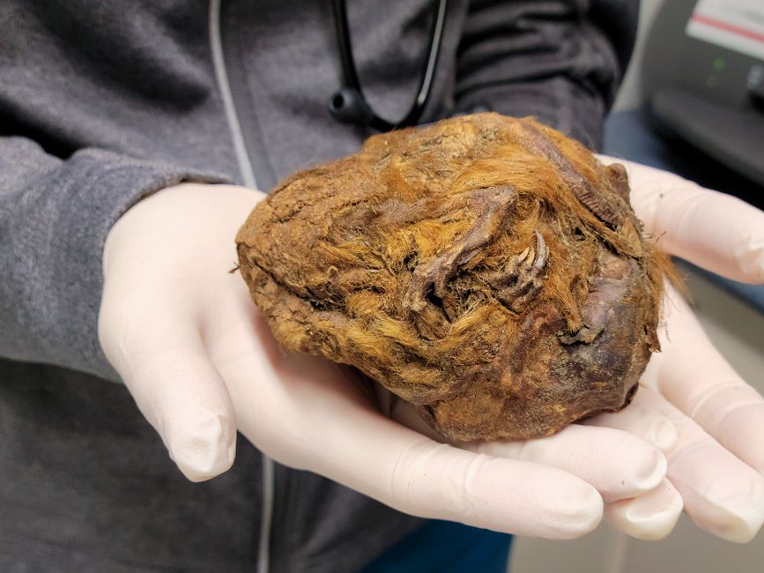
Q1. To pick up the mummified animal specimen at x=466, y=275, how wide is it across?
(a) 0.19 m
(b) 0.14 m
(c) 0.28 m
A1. (b)

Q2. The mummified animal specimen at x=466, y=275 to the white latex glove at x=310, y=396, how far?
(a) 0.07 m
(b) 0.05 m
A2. (a)

